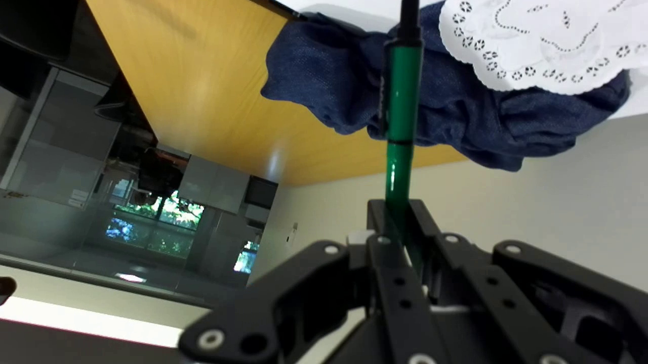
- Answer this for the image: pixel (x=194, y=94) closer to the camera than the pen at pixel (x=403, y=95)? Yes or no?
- no
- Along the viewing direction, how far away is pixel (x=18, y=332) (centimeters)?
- 244.2 centimeters
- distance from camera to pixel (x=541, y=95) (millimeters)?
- 523 millimeters
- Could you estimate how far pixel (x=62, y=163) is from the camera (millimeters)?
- 4003 millimeters
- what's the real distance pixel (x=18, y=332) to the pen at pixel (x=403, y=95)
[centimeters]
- 324.8 centimeters
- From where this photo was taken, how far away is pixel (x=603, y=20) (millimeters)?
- 383 millimeters
